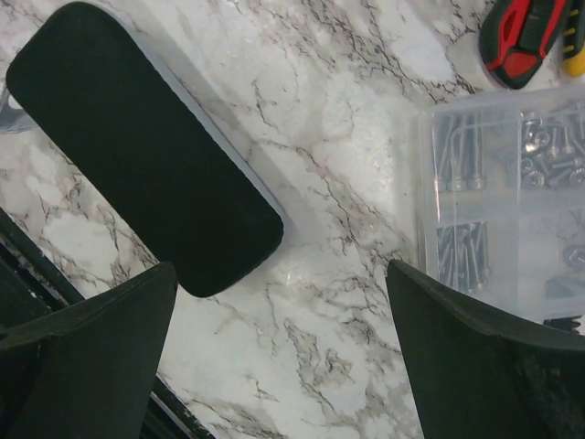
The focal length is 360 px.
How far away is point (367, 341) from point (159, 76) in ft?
0.745

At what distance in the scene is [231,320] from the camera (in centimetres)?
27.0

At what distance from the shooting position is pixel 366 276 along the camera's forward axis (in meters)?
0.259

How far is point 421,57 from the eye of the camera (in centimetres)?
22.1

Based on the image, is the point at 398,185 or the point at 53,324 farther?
the point at 398,185

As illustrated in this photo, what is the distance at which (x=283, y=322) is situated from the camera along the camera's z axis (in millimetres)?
270

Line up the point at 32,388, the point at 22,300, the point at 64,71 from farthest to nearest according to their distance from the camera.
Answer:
the point at 22,300 > the point at 64,71 > the point at 32,388

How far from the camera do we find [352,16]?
217 mm

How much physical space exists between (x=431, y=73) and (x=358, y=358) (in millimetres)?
209

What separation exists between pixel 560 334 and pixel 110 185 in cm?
21.5

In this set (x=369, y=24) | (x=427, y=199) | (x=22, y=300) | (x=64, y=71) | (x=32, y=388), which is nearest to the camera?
(x=32, y=388)

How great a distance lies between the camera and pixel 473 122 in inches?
8.91

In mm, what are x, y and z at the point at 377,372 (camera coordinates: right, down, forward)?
(64, 118, 279)

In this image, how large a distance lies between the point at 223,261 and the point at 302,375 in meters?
0.124

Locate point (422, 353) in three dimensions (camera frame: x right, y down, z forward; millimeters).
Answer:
(38, 40, 107)

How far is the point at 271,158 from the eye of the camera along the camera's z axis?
239 millimetres

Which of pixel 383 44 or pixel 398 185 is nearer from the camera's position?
pixel 383 44

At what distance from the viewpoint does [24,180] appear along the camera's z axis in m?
0.247

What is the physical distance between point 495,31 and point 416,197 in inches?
4.17

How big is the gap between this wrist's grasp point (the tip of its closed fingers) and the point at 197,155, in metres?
0.091

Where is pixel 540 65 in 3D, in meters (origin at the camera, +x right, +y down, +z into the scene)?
(0.144, -0.091, 0.207)

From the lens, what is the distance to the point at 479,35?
217mm

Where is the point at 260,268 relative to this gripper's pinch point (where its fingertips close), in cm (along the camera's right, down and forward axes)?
(-1.9, 1.4, 11.0)

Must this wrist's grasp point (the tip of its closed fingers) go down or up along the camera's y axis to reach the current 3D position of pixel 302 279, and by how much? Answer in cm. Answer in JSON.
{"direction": "down", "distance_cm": 2.2}

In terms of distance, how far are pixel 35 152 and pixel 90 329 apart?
215mm

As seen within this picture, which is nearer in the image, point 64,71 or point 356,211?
point 64,71

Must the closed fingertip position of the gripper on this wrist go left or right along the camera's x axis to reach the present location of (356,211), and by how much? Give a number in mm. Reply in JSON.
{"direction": "right", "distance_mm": 48}
